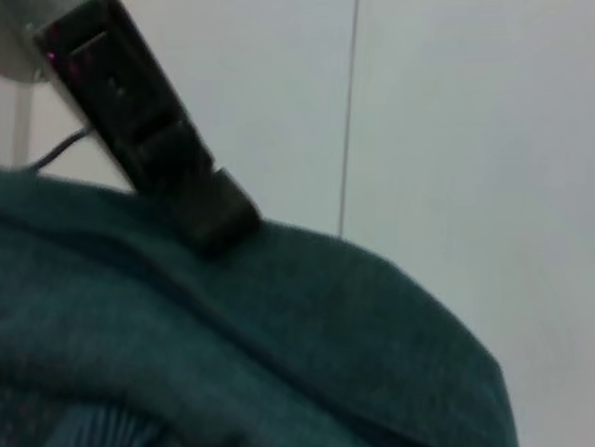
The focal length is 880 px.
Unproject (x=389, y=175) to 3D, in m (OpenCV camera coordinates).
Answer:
(0.062, -0.032, 0.590)

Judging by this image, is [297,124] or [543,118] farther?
[297,124]

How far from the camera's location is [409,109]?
1.895 ft

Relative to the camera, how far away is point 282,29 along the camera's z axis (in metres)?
0.690

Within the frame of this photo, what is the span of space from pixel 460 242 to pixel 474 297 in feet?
0.117

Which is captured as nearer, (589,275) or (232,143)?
(589,275)

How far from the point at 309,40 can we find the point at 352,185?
0.403ft

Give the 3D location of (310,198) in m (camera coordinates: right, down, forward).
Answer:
(0.010, -0.018, 0.655)

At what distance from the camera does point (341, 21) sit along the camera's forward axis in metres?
0.635

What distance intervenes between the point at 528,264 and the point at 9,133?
2.688 feet

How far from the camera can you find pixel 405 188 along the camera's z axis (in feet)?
1.900

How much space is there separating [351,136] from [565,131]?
0.583ft

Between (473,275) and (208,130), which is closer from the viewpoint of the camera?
(473,275)

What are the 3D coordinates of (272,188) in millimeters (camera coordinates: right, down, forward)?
(-19, -27, 693)

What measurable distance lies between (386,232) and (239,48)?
0.236 metres

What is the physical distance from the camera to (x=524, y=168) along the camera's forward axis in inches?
19.85

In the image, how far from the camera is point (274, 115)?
27.38 inches

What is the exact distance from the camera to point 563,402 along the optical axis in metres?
0.480

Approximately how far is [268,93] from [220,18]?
0.337 feet

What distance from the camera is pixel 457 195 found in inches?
21.39

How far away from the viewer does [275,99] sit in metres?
0.695
